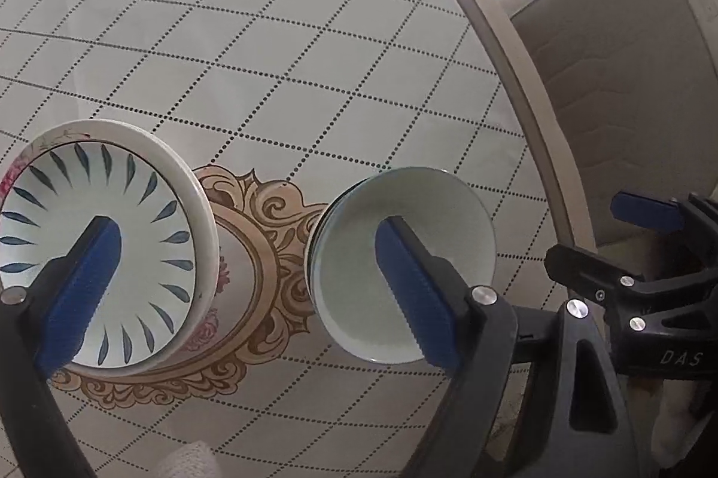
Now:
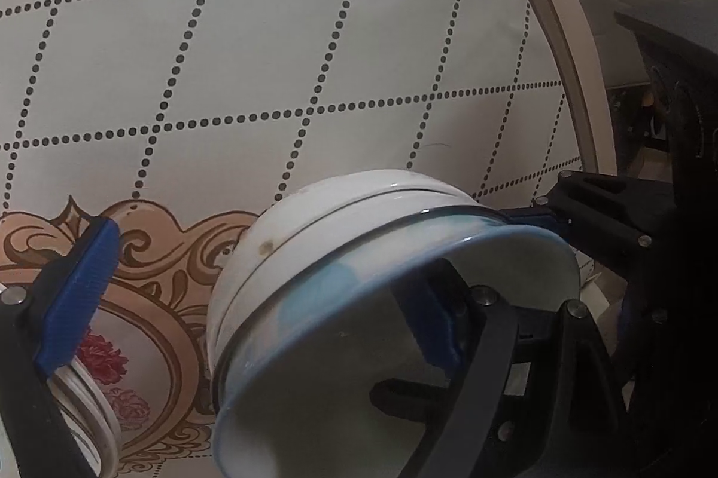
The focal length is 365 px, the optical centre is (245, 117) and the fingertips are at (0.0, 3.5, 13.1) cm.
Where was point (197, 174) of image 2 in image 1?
[322, 179]
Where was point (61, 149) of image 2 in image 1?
[259, 144]
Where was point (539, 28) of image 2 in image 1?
[532, 162]
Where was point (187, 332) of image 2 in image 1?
[278, 271]
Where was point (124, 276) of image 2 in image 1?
[260, 221]
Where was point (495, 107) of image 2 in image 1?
[491, 199]
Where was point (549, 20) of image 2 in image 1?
[543, 159]
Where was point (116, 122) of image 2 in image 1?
[292, 141]
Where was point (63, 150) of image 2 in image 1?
[260, 145]
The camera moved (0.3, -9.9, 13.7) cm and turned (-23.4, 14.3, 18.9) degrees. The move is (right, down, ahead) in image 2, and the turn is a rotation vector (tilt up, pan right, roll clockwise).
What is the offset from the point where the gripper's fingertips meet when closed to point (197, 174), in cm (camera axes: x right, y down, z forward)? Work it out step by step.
Match in image 1: (322, 179)
Lens distortion: small
Corrected for the turn = (322, 179) rotated by (23.4, -14.3, -18.9) degrees = (222, 16)
Parallax in y = 16 − 174 = -158 px
Pixels from centre = 16 − 117 = -101 px
Depth = (focal length × move down − pixels from centre × move ahead) ÷ parallax = (365 × (-9.9) − (-101) × 13.7) ÷ (-158) = (-3613.5 − (-1383.7)) ÷ (-158) = -2229.8 ÷ (-158) = 14.1 cm
Right of the camera = (x − centre x) × depth ÷ focal length = (197 − 245) × 14.1 ÷ 365 = -1.9 cm
Down from the camera = (y − centre y) × depth ÷ focal length = (174 − 117) × 14.1 ÷ 365 = 2.2 cm
Offset = (right, down, depth) − fingertips = (-1.9, 2.2, 14.1) − (0.0, 3.5, 13.1) = (-1.9, -1.3, 1.0) cm
Between the fingers? maybe
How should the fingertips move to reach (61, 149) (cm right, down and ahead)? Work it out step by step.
Match in image 1: (259, 144)
Lens distortion: large, but it mostly cancels out here
Corrected for the turn = (259, 144) rotated by (23.4, -14.3, -18.9) degrees = (148, 1)
Parallax in y = 1 − 149 = -148 px
Pixels from centre = 1 − 117 = -116 px
Depth = (focal length × move down − pixels from centre × move ahead) ÷ parallax = (365 × (-9.9) − (-116) × 13.7) ÷ (-148) = (-3613.5 − (-1589.2)) ÷ (-148) = -2024.3 ÷ (-148) = 13.7 cm
Right of the camera ≈ -7.7 cm
Down from the camera ≈ 1.3 cm
Offset = (right, down, depth) − fingertips = (-7.7, 1.3, 13.7) − (0.0, 3.5, 13.1) = (-7.7, -2.2, 0.6) cm
Between the fingers? no
